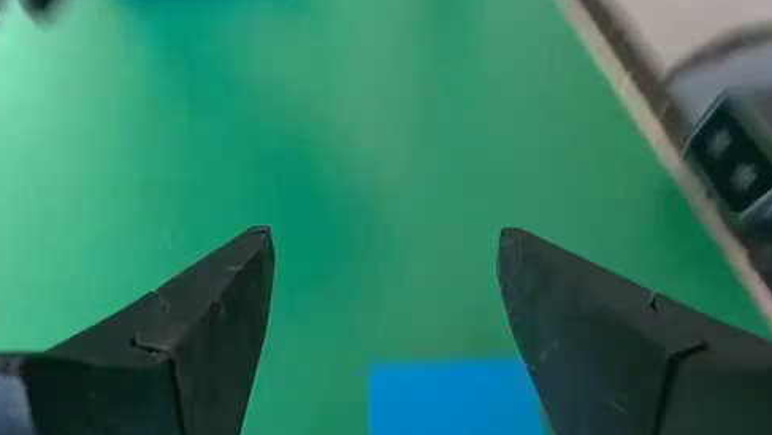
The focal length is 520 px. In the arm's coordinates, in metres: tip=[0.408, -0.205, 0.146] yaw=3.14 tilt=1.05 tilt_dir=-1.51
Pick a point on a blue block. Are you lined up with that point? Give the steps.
Blue block: pixel (468, 399)
Where the gripper would land, going straight down: (398, 383)
Gap right in the picture ~ 0.023 m
Gap up in the picture ~ -0.007 m
Picture right, in the arm's axes = (cos(yaw), sin(yaw)) = (cos(3.14), sin(3.14)) = (-1.000, 0.002)
Picture up, in the arm's axes = (-sin(yaw), cos(yaw)) = (-0.002, -1.000)
Move = gap right * picture right + gap up * picture up = 0.023 * (-1.000, 0.002) + (-0.007) * (-0.002, -1.000) = (-0.023, 0.007) m
Target = tip + move = (0.408, -0.205) + (-0.023, 0.007) = (0.385, -0.198) m
Length of the move = sqrt((-0.023)**2 + 0.007**2) = 0.024 m
Lined up (within 0.02 m)? 0.024 >= 0.02, so no
